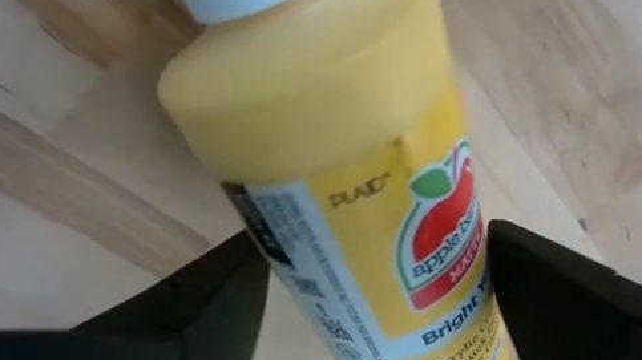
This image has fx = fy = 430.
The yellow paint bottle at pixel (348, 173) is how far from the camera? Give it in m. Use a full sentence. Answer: In this image, the depth of the yellow paint bottle at pixel (348, 173) is roughly 0.065 metres.
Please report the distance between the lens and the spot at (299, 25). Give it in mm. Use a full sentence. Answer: From where the picture was taken, the spot at (299, 25) is about 62 millimetres away.
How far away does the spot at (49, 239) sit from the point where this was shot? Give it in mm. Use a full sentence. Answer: From where the picture was taken, the spot at (49, 239) is about 127 millimetres away.
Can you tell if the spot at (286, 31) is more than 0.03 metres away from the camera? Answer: Yes
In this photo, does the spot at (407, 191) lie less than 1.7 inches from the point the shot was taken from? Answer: No
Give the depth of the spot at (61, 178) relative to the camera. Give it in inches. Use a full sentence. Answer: The spot at (61, 178) has a depth from the camera of 4.5 inches.
